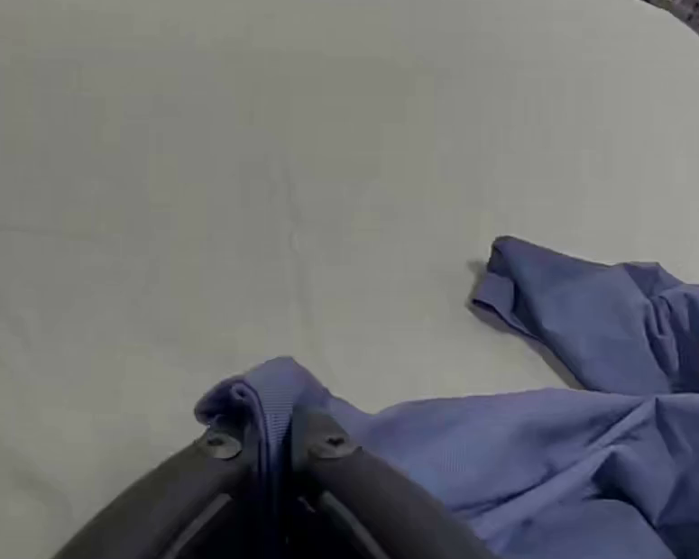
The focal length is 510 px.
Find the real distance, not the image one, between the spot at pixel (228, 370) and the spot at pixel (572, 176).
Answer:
329mm
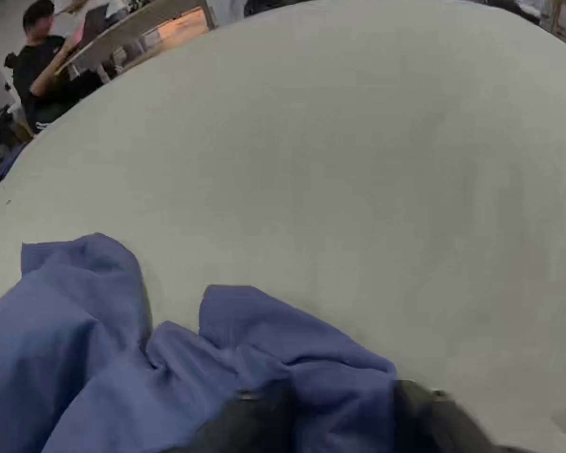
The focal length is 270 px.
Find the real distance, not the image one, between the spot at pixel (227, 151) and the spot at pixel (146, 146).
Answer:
132mm
